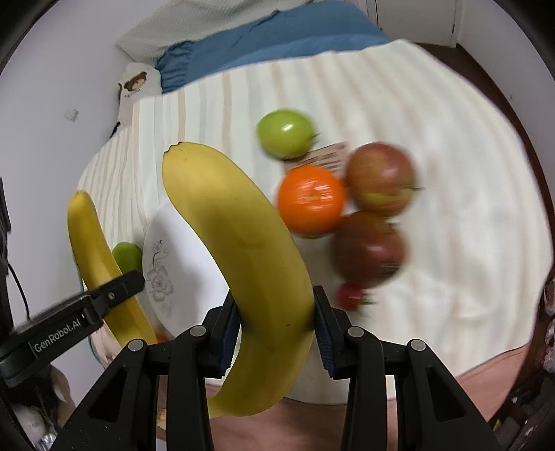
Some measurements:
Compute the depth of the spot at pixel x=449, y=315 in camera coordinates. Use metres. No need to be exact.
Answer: 0.15 metres
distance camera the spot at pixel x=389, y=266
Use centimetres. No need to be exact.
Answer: 15 centimetres
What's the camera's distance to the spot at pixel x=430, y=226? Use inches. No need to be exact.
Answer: 6 inches
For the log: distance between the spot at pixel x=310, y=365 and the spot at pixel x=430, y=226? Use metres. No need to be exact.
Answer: 0.17 metres
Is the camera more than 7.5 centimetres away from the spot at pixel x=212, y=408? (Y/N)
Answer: Y
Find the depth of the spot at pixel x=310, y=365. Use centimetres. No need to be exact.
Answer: 17 centimetres
